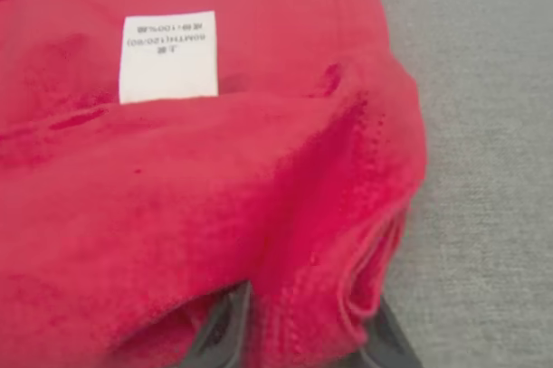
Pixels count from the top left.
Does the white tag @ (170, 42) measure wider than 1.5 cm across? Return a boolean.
True
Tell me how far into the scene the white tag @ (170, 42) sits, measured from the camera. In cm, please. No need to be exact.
13 cm.
